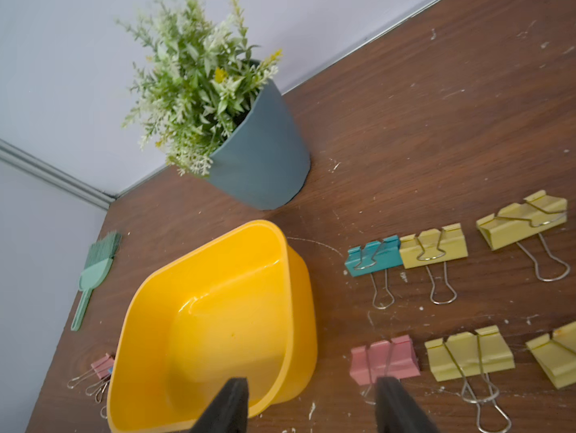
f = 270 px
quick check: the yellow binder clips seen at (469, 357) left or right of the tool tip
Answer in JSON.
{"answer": "right"}
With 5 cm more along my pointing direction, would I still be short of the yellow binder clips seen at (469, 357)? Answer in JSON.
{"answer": true}
